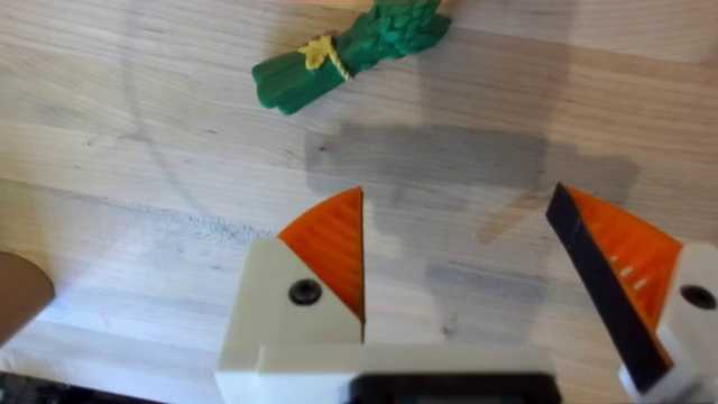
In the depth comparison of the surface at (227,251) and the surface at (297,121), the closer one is the surface at (297,121).
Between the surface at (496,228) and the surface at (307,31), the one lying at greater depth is the surface at (496,228).
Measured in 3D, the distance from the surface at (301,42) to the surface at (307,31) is 0.5 cm.
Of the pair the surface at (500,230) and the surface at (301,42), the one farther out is the surface at (500,230).
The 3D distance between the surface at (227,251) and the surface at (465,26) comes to 17.0 cm.
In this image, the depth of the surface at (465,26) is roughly 16.9 cm.
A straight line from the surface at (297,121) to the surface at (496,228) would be 11.3 cm long.
